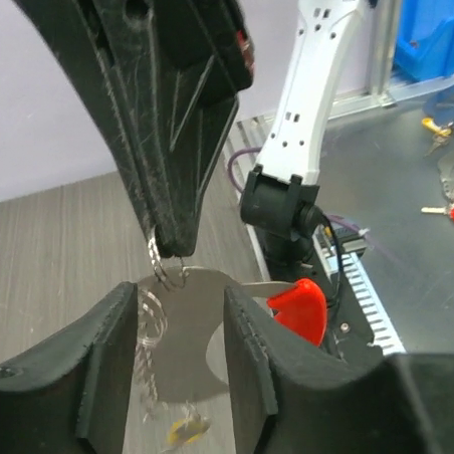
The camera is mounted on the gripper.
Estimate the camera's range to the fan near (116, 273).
Not found.
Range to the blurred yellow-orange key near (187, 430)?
Approx. 47.0 centimetres.
